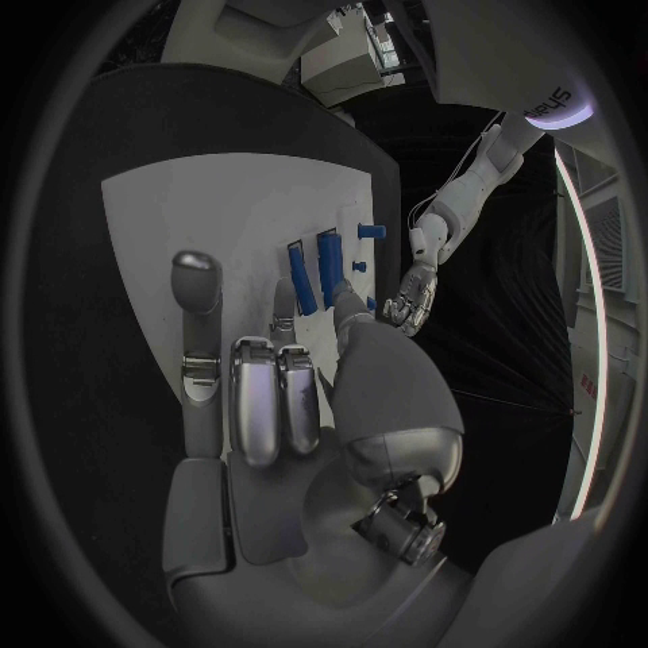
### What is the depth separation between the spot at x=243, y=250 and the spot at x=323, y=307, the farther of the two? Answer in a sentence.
Depth-wise, the spot at x=323, y=307 exceeds the spot at x=243, y=250 by 7cm.

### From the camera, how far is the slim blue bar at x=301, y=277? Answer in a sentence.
The camera sees the slim blue bar at x=301, y=277 at a depth of 15cm.

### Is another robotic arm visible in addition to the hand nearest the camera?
Yes, one is visible.

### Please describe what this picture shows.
A wrist-mounted fisheye view shows a grey robotic hand above a pale work surface with several blue pieces on it, while a second, light-coloured robotic arm and hand appear to the right against dark fabric.

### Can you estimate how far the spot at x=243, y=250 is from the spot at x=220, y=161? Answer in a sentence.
The Euclidean distance from the spot at x=220, y=161 to the spot at x=243, y=250 measures 5cm.

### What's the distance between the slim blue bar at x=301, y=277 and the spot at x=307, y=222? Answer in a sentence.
Taking depth into account, the slim blue bar at x=301, y=277 and the spot at x=307, y=222 are 6cm apart.

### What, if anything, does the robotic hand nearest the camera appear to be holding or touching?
Its fingertips appear close to blue pieces, but contact is unclear.

